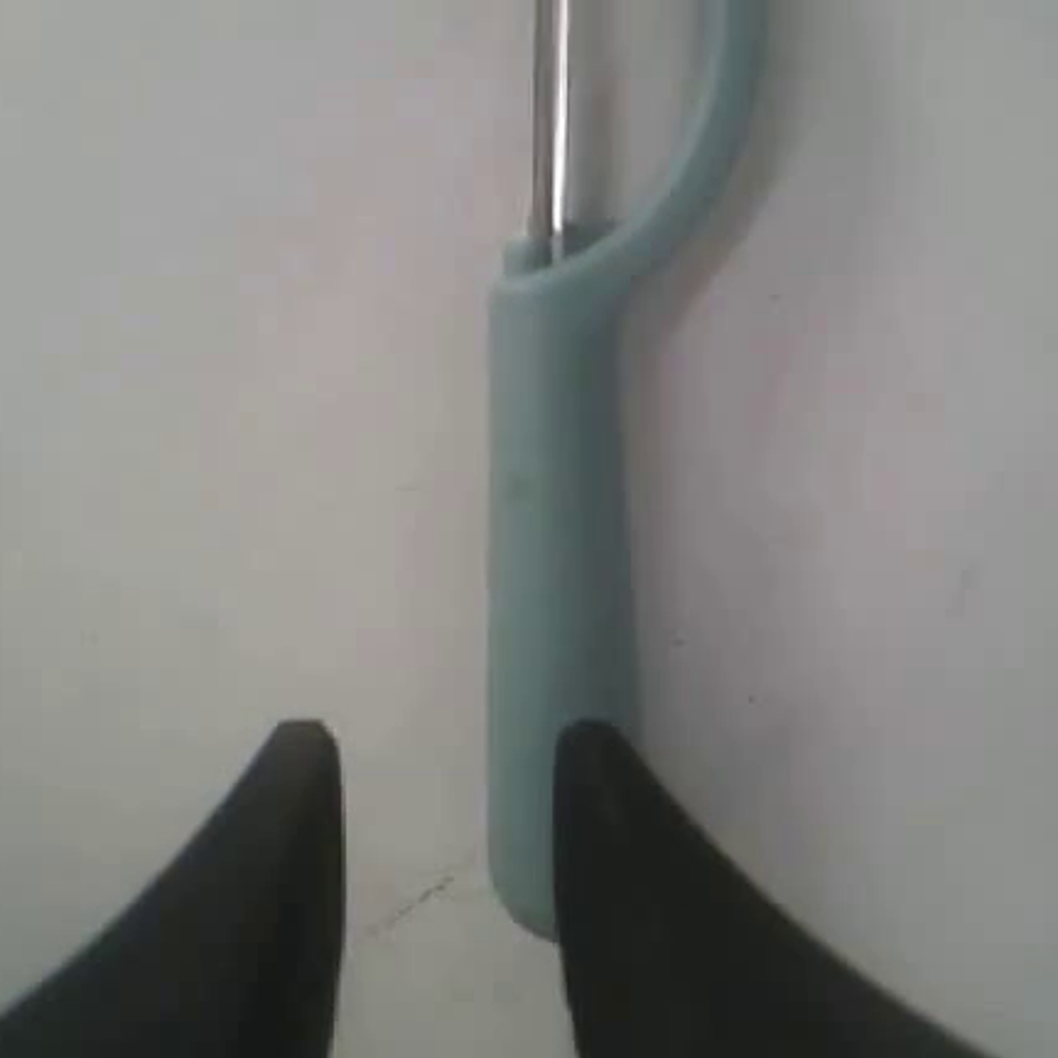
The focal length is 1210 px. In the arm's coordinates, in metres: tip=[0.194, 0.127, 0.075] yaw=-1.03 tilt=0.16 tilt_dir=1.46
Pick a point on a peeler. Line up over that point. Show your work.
Peeler: at (558, 543)
Going straight down, the gripper lands at: (486, 667)
Error right in the image ≈ 0.010 m
Error up in the image ≈ 0.020 m
Image right, in the arm's axes = (cos(yaw), sin(yaw)) = (cos(-1.03), sin(-1.03)) = (0.515, -0.857)
Image up, in the arm's axes = (-sin(yaw), cos(yaw)) = (0.857, 0.515)
Move = error right × image right + error up × image up = 0.010 × (0.515, -0.857) + 0.020 × (0.857, 0.515) = (0.022, 0.002) m
Target = tip + move = (0.194, 0.127) + (0.022, 0.002) = (0.216, 0.129) m
Length of the move = √(0.022² + 0.002²) = 0.022 m
Lined up already (within 0.02 m)? 0.022 ≥ 0.02, so no
